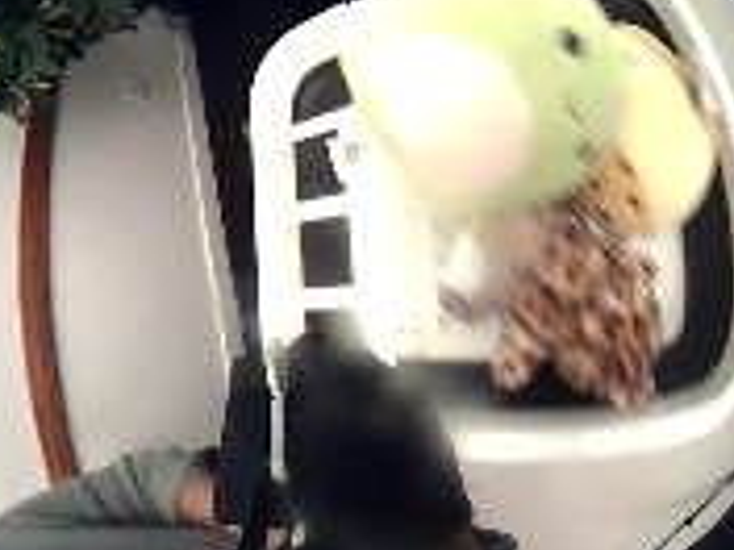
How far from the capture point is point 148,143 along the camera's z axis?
1.058 meters

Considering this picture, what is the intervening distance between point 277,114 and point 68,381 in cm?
102.6

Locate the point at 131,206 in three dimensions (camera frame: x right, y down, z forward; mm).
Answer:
(-856, -252, 961)

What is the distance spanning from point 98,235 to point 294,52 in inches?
40.95

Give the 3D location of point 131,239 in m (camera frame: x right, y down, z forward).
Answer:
(-0.833, -0.119, 0.946)

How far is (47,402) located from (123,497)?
0.548 metres

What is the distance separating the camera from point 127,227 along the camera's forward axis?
936mm

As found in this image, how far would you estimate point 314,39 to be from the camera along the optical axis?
226mm

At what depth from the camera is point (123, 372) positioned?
0.834m

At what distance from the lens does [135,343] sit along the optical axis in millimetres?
894

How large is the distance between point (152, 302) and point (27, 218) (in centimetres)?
52.7

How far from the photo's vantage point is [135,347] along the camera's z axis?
0.892 m

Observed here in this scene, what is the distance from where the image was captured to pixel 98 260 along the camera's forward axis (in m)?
0.823

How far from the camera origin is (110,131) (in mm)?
911

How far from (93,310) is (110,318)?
0.210 feet

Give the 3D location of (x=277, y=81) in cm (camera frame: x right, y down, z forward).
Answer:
(-6.6, -16.3, 23.4)

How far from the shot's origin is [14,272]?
56.4cm
